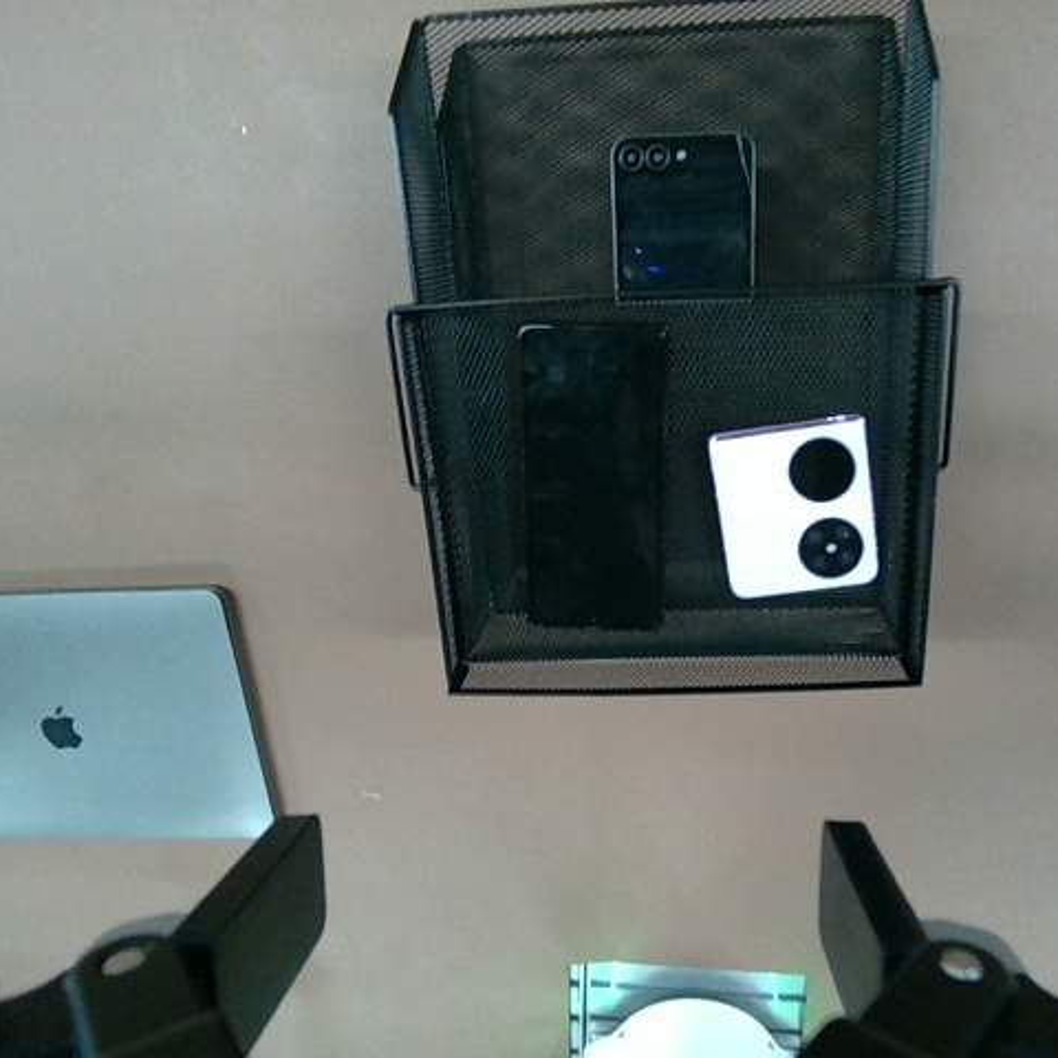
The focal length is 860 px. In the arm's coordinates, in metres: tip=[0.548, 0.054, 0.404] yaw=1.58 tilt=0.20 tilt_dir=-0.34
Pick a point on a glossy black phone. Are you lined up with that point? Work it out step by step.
Glossy black phone: at (594, 375)
Going straight down, the gripper lands at: (646, 483)
Gap right in the picture ≈ -0.025 m
Gap up in the picture ≈ 0.054 m
Picture right, in the arm's axes = (cos(yaw), sin(yaw)) = (cos(1.58), sin(1.58)) = (-0.009, 1.000)
Picture up, in the arm's axes = (-sin(yaw), cos(yaw)) = (-1.000, -0.009)
Move = gap right * picture right + gap up * picture up = -0.025 * (-0.009, 1.000) + 0.054 * (-1.000, -0.009) = (-0.054, -0.025) m
New position = tip + move = (0.548, 0.054) + (-0.054, -0.025) = (0.494, 0.029) m
Length of the move = sqrt((-0.054)^2 + (-0.025)^2) = 0.060 m
Lined up (within 0.02 m)? 0.060 >= 0.02, so no
